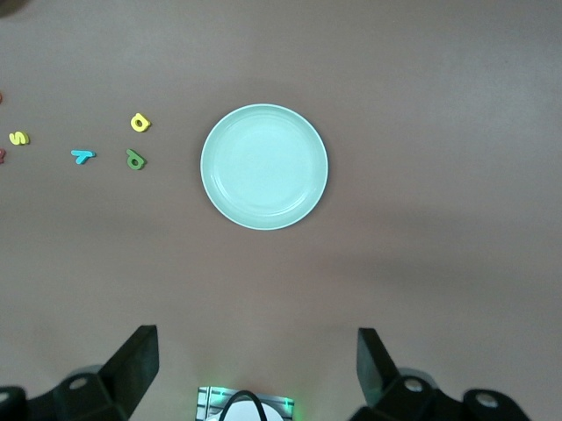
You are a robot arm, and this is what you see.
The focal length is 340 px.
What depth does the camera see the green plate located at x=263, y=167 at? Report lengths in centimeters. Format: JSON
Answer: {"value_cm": 55.1}
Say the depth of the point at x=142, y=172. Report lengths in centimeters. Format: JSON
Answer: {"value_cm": 56.4}
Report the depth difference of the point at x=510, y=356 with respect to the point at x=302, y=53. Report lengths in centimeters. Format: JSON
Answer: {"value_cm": 14.0}
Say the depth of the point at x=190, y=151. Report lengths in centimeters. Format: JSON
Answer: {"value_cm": 55.3}
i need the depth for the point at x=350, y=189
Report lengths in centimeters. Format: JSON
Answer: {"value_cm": 56.4}
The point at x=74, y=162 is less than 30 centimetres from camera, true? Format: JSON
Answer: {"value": false}
